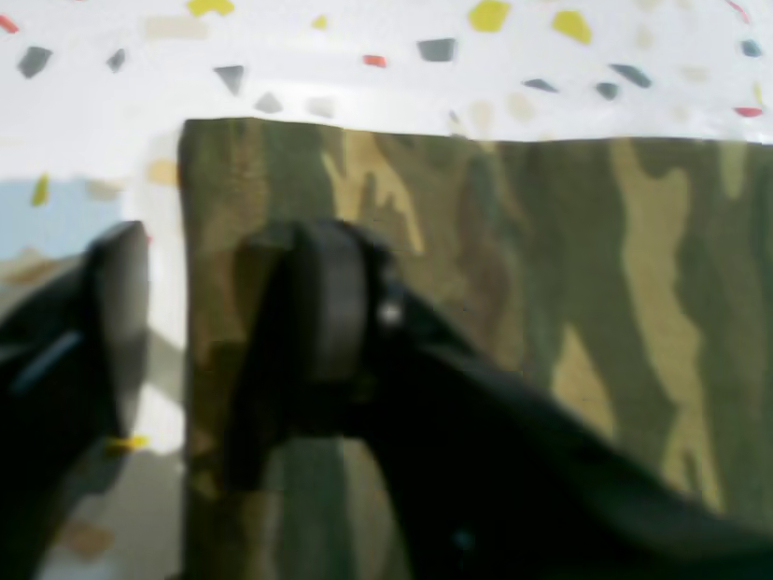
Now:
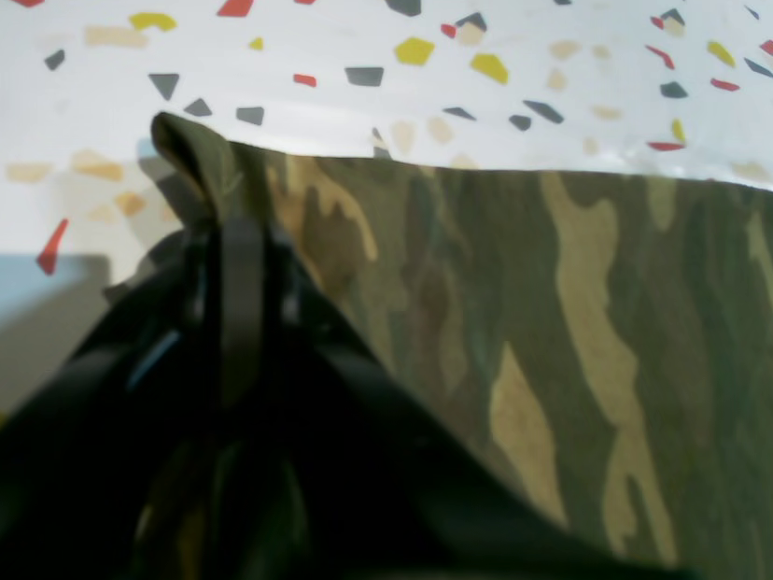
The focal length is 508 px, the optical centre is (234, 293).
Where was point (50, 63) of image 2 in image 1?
[112, 64]
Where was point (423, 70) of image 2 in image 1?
[499, 37]
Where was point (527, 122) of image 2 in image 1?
[613, 90]
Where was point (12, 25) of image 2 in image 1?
[68, 24]
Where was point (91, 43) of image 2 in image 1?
[150, 37]
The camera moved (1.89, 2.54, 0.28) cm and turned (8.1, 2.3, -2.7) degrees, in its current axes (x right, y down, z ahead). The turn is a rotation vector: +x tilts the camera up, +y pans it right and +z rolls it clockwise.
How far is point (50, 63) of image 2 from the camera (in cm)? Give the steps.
In image 1: (112, 64)
Lens distortion: small
Without the rotation = (112, 64) rotated by (-8.1, -2.3, 2.7) degrees = (106, 138)
Disparity in y = 138 - 63 = 75 px
Pixels from centre = 138 - 293 = -155 px
Depth = (focal length × move down - pixels from centre × move ahead) / disparity = (508 × 2.54 - (-155) × 0.28) / 75 = (1290.32 - (-43.4)) / 75 = 1333.72 / 75 = 17.8 cm
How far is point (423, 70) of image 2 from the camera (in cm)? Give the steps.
In image 1: (499, 37)
Lens distortion: small
Without the rotation = (499, 37) rotated by (-8.1, -2.3, 2.7) degrees = (469, 137)
Disparity in y = 137 - 70 = 67 px
Pixels from centre = 137 - 293 = -156 px
Depth = (focal length × move down - pixels from centre × move ahead) / disparity = (508 × 2.54 - (-156) × 0.28) / 67 = (1290.32 - (-43.68)) / 67 = 1334 / 67 = 19.9 cm
